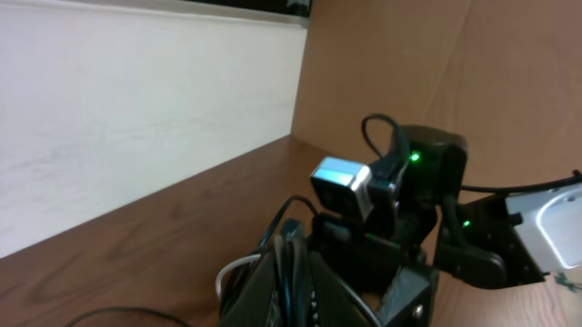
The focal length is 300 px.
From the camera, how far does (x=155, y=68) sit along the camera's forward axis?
20.98 inches

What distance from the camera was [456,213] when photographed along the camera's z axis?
0.27m

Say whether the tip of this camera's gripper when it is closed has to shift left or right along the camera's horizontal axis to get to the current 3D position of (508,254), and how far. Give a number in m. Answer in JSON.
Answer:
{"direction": "right", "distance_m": 0.181}

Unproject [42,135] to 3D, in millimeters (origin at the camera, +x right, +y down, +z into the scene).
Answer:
(-364, -41, 424)

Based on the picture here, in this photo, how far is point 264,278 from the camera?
0.07 m

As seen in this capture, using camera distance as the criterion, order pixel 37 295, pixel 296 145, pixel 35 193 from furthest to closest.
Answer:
pixel 296 145, pixel 35 193, pixel 37 295

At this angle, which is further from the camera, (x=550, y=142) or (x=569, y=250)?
(x=550, y=142)

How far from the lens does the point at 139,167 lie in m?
0.59

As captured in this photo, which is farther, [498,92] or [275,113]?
[275,113]

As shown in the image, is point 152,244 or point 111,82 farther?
point 152,244

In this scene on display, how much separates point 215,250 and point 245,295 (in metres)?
0.50

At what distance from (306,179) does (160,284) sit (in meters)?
0.46

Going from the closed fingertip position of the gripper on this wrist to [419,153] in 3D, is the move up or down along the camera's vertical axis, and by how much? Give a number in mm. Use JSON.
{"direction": "up", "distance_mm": 43}

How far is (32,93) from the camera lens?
396mm

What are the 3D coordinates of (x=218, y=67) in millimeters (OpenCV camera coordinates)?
(-167, -216, 662)

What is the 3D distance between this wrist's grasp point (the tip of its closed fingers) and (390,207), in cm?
13.8

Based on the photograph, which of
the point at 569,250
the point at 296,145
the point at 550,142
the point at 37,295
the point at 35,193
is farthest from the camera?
the point at 296,145

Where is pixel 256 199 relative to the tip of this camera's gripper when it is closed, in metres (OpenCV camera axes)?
(-0.084, 0.050, 0.600)

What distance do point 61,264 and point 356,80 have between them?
795 millimetres

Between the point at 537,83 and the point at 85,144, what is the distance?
0.91 meters

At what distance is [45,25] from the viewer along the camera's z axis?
0.38 m

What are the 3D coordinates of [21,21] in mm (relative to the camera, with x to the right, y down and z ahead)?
(-335, -176, 362)

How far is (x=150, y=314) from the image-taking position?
41.0 cm

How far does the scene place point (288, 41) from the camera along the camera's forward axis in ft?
2.77

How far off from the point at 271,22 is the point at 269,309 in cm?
79.2

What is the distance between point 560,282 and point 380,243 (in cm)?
68.9

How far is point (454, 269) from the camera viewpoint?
258 millimetres
